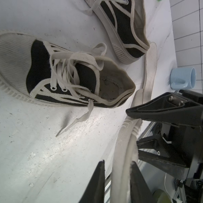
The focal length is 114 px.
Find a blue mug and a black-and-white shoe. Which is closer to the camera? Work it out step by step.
Blue mug: at (183, 78), depth ≈ 48.8 cm
Black-and-white shoe: at (52, 73), depth ≈ 15.6 cm
Depths: 15.6 < 48.8
Closer: black-and-white shoe
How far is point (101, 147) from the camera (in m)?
0.298
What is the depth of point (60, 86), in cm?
16.4
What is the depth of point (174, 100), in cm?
15.7
